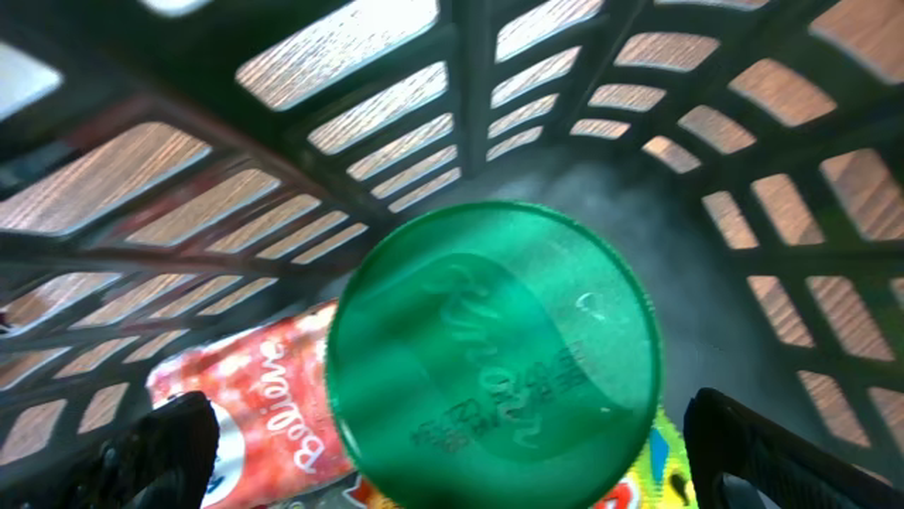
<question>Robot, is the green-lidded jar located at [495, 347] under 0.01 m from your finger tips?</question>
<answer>no</answer>
